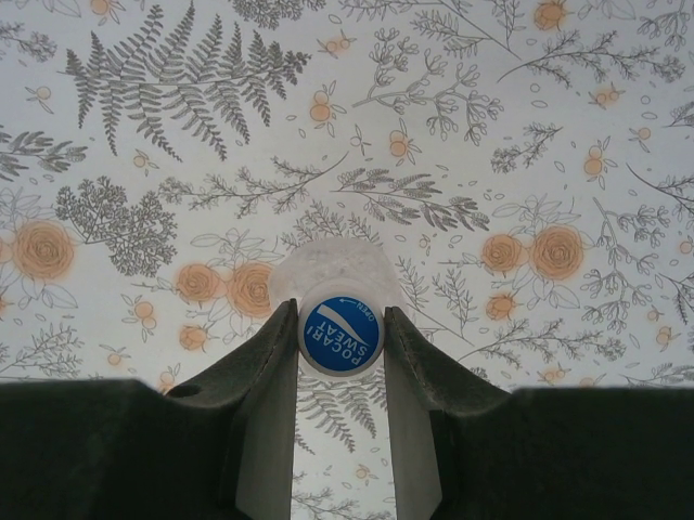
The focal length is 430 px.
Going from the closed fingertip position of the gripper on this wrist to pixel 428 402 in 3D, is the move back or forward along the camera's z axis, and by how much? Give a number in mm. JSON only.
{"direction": "back", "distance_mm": 109}

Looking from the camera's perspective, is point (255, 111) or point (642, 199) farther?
point (642, 199)

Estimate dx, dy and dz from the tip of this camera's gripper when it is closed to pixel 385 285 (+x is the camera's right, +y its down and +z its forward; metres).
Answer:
(0.027, 0.000, 0.153)

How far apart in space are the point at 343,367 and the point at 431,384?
0.053 metres

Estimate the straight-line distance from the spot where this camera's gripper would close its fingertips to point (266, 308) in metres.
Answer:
0.163

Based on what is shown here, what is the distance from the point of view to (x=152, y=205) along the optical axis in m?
0.289

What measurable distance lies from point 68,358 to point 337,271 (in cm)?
20.0

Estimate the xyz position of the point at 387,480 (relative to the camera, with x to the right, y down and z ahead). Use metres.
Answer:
(0.006, 0.034, 0.064)

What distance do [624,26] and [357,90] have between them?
189 mm

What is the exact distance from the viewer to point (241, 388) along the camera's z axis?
0.076 m

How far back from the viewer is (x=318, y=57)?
282 millimetres

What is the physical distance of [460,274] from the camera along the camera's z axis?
305 millimetres

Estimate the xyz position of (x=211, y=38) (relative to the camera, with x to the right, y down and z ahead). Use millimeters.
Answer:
(-90, -144, 278)

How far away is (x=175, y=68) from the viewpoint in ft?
0.915

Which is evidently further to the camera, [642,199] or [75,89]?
[642,199]

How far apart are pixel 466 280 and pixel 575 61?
16.8 centimetres

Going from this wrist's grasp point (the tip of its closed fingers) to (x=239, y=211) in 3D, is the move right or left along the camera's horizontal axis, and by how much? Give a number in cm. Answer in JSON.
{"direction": "left", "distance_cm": 7.4}

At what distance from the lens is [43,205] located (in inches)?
11.25

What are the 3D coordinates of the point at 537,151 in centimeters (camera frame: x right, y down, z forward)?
(13.2, -7.5, 29.7)

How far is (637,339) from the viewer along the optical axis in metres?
0.317

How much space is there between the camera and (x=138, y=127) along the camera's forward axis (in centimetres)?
28.2

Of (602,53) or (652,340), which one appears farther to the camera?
(652,340)

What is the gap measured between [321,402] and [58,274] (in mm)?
205

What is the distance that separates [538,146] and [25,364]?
0.392 meters

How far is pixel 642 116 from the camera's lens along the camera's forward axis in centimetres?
29.8
